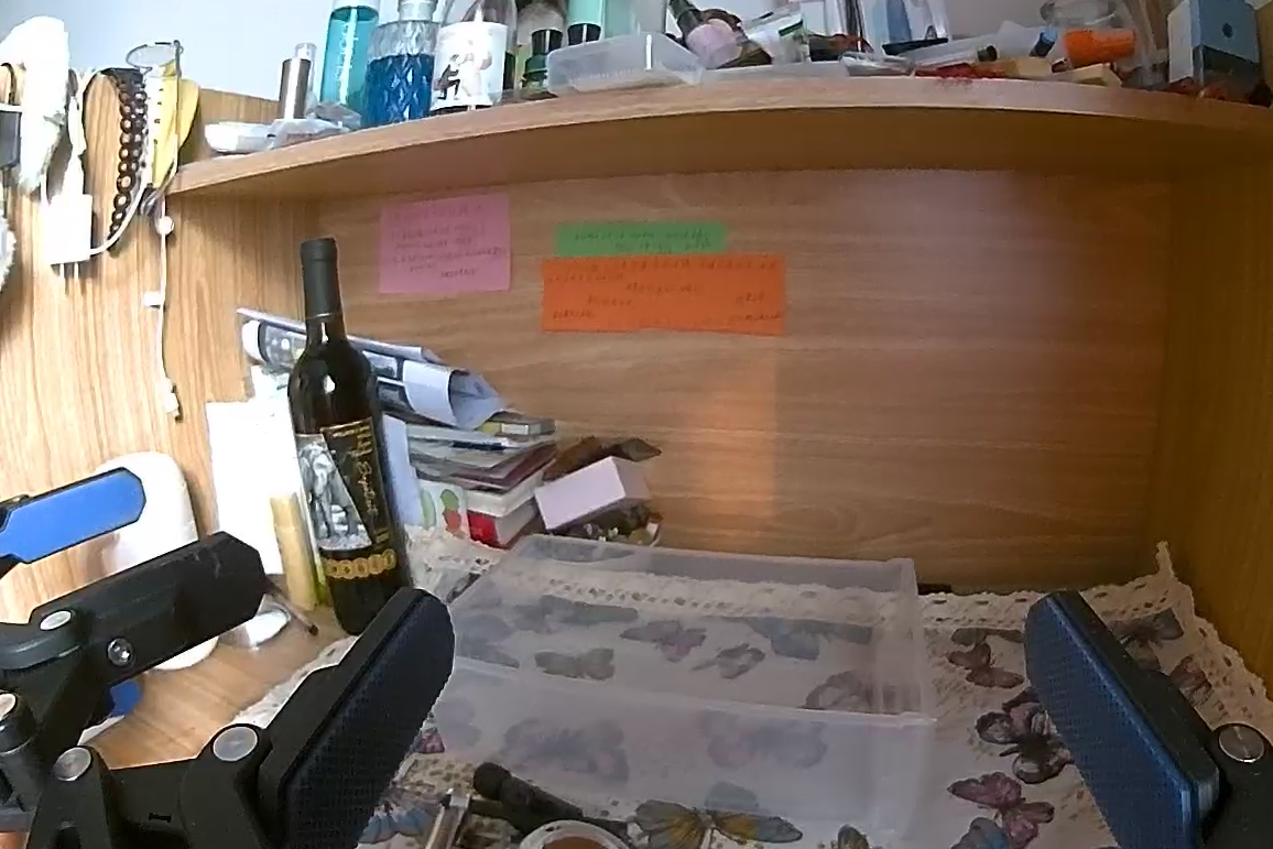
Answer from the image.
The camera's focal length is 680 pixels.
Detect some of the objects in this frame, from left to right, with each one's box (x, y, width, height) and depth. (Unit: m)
silver tube: [279, 44, 35, 76]; 0.372 m
dark wine bottle: [287, 238, 123, 396]; 0.403 m
clear plastic box: [434, 537, 501, 297]; 0.397 m
small white box: [535, 457, 114, 74]; 0.503 m
orange sticky note: [542, 253, 243, 83]; 0.527 m
clear plastic box: [546, 33, 159, 62]; 0.274 m

